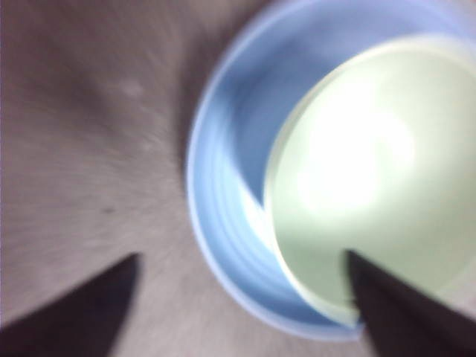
The gripper must shift which way to line up with the blue plate at 296,41, left or right?
Answer: right
Forward distance along the gripper's pointing direction, fingertips to the blue plate at 296,41 (centimeters)? Number only.
Answer: 8.2
To have my jaws aim straight at the blue plate at 296,41, which way in my camera view: up or down?
Answer: up
